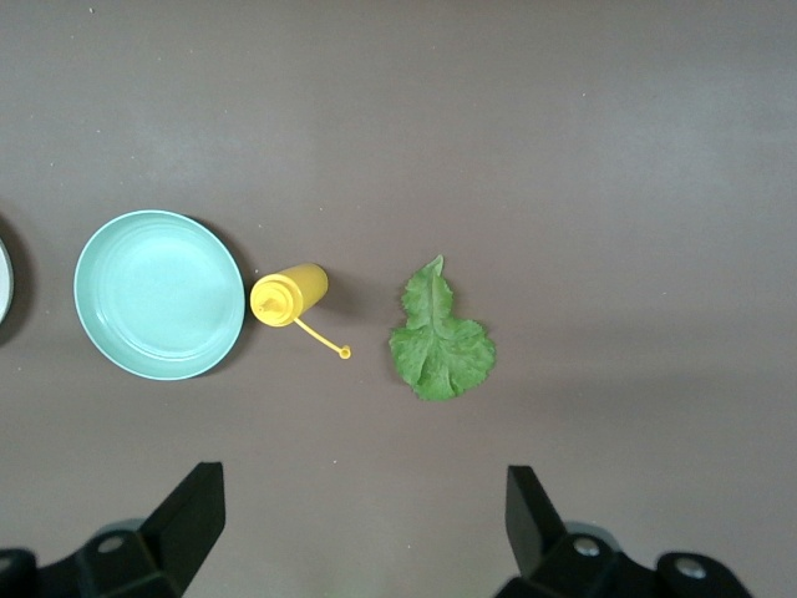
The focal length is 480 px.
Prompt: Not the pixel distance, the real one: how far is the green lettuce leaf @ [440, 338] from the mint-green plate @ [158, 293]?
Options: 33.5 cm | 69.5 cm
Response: 33.5 cm

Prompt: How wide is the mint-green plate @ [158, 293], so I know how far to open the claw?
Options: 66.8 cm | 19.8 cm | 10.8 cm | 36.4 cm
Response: 19.8 cm

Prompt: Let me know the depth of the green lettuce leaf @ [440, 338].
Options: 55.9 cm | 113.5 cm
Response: 55.9 cm

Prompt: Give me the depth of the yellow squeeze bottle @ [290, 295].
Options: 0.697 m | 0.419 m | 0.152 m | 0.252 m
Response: 0.419 m

